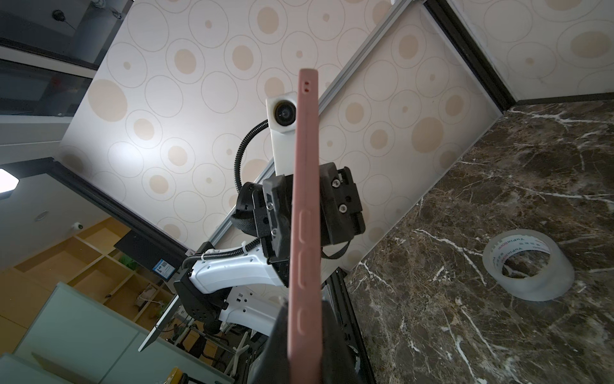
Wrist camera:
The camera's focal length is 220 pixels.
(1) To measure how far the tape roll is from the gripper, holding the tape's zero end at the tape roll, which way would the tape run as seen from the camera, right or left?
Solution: left
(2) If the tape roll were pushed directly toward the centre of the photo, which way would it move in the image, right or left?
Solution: left
